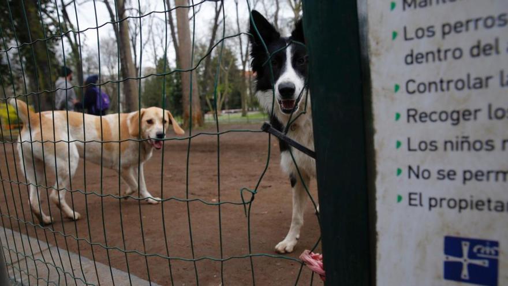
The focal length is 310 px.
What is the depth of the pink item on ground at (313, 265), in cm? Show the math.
Edge pixels: (299, 255), (325, 279)
True size ≈ 12.2 cm
Size in the image = √((325 - 299)² + (279 - 255)²) = 35 px
Distance from the camera = focal length × true size / size in the image = 310 × 12.2 / 35 = 108.1 cm
